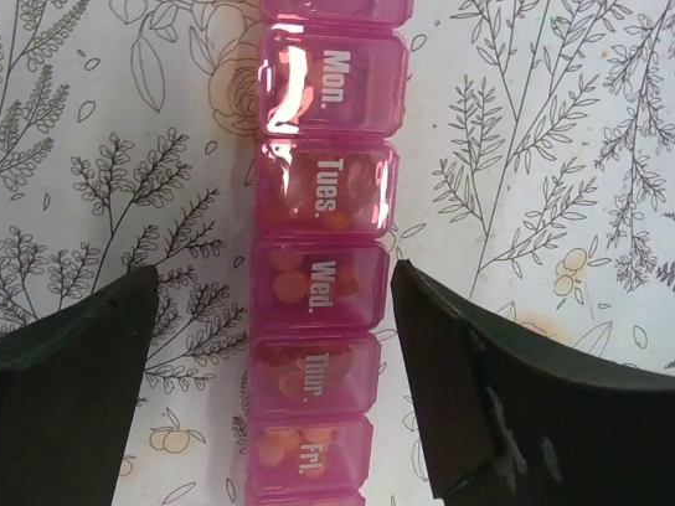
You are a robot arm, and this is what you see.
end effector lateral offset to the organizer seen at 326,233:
1.4 centimetres right
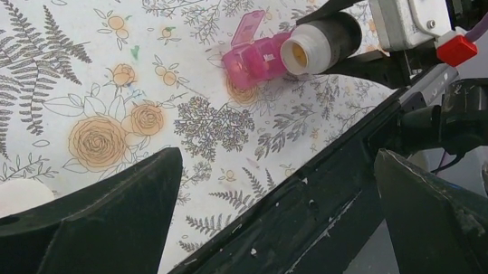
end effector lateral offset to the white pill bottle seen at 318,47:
3.4 centimetres right
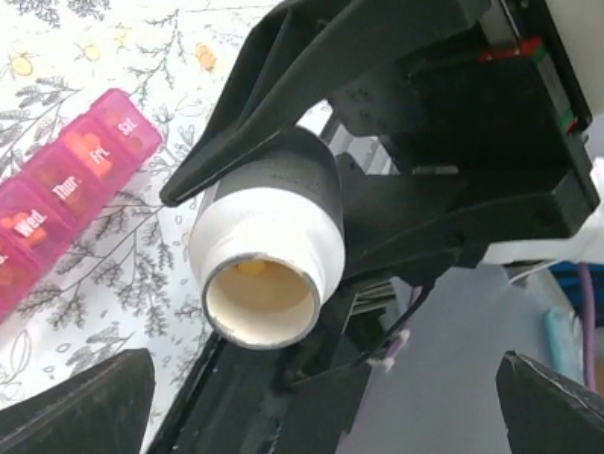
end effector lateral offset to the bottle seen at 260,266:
2.0 centimetres left
